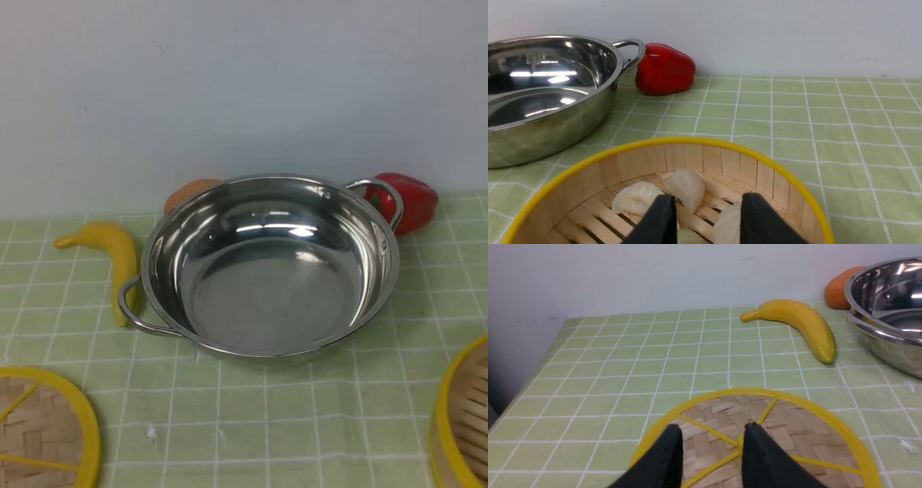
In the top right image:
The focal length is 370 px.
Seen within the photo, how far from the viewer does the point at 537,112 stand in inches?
19.80

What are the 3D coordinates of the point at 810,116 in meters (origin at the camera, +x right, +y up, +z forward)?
(0.138, 0.007, 0.485)

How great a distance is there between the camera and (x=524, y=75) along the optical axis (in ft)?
1.806

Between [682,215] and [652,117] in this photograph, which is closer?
[682,215]

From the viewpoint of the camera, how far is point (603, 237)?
29.1 centimetres

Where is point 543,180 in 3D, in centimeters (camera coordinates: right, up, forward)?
(-16.8, -6.2, 38.3)

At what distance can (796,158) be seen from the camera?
1.347 feet

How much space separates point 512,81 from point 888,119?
0.527 meters

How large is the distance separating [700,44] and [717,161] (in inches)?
10.93

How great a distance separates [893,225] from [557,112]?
0.326m

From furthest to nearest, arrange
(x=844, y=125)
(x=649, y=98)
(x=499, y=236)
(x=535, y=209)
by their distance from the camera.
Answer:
1. (x=649, y=98)
2. (x=844, y=125)
3. (x=499, y=236)
4. (x=535, y=209)

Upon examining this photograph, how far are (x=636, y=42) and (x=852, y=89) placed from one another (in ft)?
1.045

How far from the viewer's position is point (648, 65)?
1.671 feet

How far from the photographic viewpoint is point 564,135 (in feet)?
1.282

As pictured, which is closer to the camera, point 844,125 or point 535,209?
point 535,209

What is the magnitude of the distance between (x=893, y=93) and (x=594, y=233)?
0.446 m

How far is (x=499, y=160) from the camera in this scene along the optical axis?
14.40 inches

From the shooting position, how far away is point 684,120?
1.595ft

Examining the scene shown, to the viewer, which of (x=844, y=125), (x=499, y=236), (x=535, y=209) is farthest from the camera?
(x=844, y=125)

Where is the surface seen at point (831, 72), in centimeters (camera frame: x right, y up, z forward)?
(19.5, 7.7, 58.0)

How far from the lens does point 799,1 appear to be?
0.524m

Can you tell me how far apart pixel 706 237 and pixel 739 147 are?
0.302ft
